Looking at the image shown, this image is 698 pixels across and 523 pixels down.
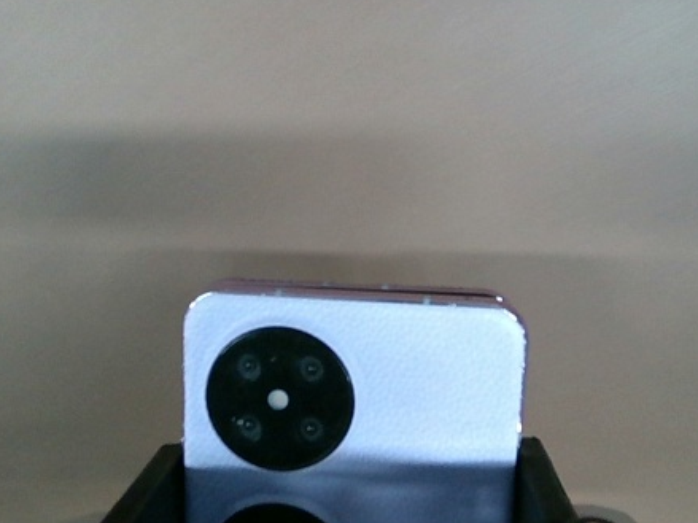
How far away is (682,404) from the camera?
20.5cm

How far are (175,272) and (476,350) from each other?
121mm

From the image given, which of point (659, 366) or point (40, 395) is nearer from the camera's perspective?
point (659, 366)

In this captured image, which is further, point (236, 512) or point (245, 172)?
point (245, 172)

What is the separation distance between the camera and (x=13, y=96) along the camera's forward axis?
20.0 cm

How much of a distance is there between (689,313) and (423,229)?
0.304 ft

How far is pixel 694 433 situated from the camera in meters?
0.207

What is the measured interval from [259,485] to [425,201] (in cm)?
10.2

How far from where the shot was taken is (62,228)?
0.210 meters

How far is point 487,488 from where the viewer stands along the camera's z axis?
129 millimetres

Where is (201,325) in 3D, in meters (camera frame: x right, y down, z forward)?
(-0.030, 0.013, 0.127)

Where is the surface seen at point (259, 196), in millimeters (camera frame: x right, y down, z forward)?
(-28, -21, 201)

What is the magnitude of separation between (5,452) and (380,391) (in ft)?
0.566

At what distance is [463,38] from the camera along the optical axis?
18.2 cm

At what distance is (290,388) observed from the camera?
126 millimetres

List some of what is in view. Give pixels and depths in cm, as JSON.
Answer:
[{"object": "lavender phone", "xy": [358, 399], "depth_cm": 12.7}]

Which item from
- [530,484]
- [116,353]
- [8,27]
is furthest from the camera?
[116,353]

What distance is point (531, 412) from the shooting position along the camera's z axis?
0.692ft
